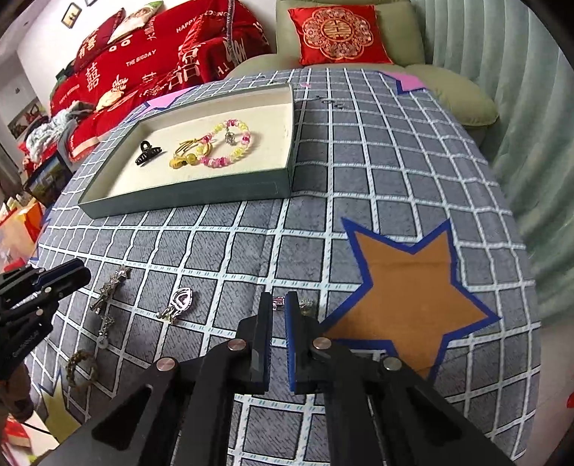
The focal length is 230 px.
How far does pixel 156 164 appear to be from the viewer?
27.4 centimetres

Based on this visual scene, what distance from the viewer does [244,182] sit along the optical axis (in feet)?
0.626

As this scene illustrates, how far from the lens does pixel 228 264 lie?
0.176 m

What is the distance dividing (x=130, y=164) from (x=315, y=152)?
0.284 metres

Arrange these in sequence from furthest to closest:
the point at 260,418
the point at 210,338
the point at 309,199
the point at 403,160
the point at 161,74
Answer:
the point at 161,74 > the point at 403,160 > the point at 309,199 > the point at 210,338 > the point at 260,418

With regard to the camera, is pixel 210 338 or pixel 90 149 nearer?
pixel 210 338

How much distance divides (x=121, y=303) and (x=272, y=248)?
0.151 m

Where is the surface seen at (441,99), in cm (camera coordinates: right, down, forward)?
(48.6, -42.1, 50.8)

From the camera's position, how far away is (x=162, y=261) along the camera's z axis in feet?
0.607

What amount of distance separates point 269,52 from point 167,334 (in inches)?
65.49

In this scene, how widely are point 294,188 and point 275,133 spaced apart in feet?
0.340

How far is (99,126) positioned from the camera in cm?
97.7

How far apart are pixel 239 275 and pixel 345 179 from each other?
132 millimetres

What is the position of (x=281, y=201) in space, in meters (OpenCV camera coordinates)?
(-0.005, -0.028, 0.206)

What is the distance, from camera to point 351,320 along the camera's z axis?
0.464 feet

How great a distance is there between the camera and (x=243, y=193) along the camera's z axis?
0.202m

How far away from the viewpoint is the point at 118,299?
168 millimetres

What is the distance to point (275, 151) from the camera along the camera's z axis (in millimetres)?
248

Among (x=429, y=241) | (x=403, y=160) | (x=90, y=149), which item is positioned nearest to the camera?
(x=429, y=241)

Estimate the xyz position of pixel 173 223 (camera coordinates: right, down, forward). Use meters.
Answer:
(-0.111, -0.010, 0.208)

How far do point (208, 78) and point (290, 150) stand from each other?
862 mm

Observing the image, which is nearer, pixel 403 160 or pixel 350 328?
pixel 350 328

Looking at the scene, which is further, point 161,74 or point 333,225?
point 161,74
